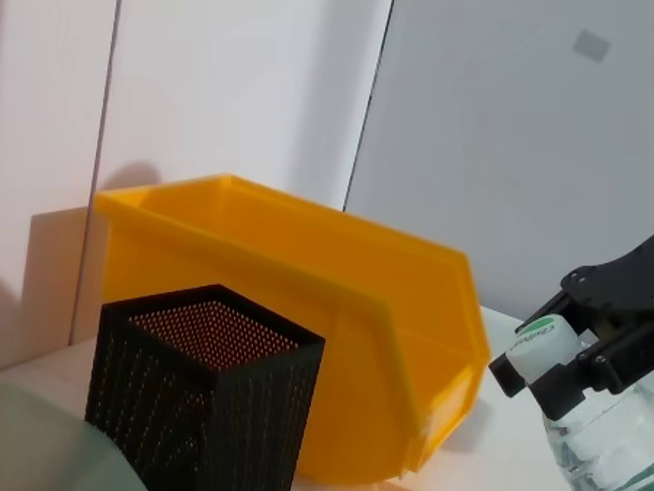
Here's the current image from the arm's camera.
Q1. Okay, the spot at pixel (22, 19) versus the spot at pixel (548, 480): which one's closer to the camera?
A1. The spot at pixel (22, 19), it seems.

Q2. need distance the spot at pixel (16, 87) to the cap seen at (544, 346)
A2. Somewhere around 30.4 centimetres.

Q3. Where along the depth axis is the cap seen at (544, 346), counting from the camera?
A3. I'd say 39.3 centimetres.

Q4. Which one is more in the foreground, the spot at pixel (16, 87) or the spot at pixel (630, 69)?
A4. The spot at pixel (16, 87), I think.

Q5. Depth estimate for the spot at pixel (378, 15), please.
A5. It's 88.0 centimetres away.

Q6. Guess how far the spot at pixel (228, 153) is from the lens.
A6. 70.2 centimetres, roughly.

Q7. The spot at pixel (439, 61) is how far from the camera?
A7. The spot at pixel (439, 61) sits about 88.8 centimetres away.

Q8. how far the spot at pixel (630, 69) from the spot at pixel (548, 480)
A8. Around 42.7 centimetres.

